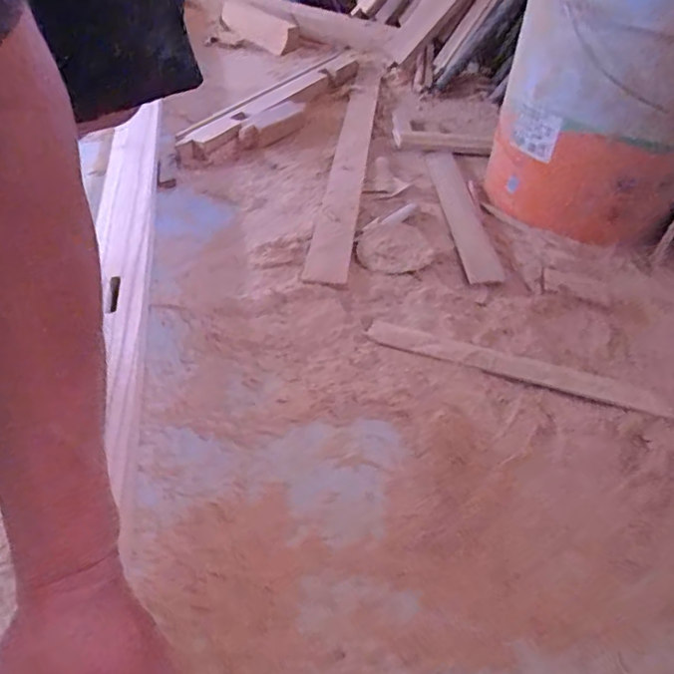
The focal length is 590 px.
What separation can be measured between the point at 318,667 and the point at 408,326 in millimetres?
378

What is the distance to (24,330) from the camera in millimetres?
271

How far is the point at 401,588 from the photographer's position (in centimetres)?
43.1

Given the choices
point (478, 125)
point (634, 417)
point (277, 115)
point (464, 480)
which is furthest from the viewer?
point (478, 125)

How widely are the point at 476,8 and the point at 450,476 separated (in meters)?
1.208

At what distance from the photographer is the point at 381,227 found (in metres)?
0.810

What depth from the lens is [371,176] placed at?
3.063 feet

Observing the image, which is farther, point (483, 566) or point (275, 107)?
point (275, 107)

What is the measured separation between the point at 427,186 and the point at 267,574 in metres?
0.710

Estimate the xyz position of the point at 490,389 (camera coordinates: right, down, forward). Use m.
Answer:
(0.156, 0.053, 0.598)

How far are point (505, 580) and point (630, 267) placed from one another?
0.541 m

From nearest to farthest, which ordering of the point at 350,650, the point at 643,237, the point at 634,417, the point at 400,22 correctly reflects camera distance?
the point at 350,650, the point at 634,417, the point at 643,237, the point at 400,22

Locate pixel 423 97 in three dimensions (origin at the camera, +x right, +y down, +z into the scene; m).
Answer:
(0.188, -0.523, 1.282)

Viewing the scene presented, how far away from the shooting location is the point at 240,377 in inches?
22.61

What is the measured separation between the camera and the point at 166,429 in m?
0.516

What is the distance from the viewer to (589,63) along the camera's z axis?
2.246 feet

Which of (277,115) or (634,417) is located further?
(277,115)

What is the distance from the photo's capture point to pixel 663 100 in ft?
2.212

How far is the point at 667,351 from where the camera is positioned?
2.207 feet

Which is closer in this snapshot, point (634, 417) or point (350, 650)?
point (350, 650)

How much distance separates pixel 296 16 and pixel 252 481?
57.45 inches

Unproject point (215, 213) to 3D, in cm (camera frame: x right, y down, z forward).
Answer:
(-16.5, -16.8, 80.3)

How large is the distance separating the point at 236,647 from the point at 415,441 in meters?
0.235
